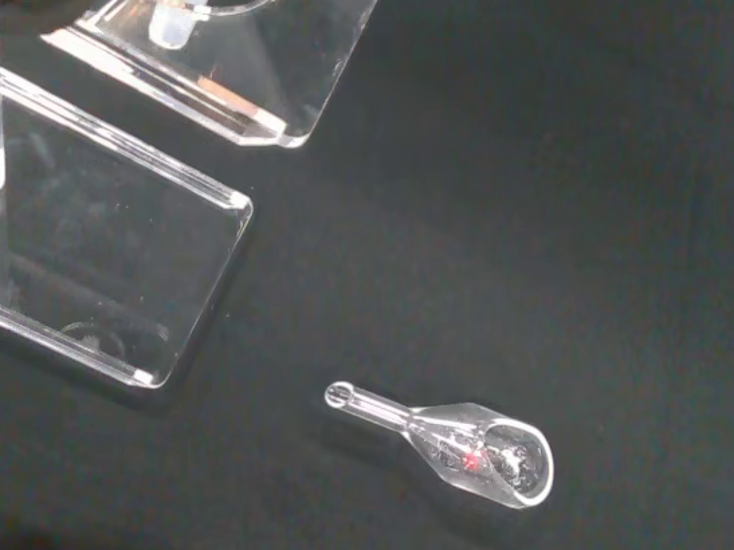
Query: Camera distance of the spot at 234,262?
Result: about 14.1 in
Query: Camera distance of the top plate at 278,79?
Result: about 6.9 in
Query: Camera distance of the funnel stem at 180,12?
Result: about 6.8 in
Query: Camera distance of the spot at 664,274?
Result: about 17.5 in
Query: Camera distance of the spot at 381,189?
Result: about 15.7 in
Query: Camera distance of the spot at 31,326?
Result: about 12.5 in
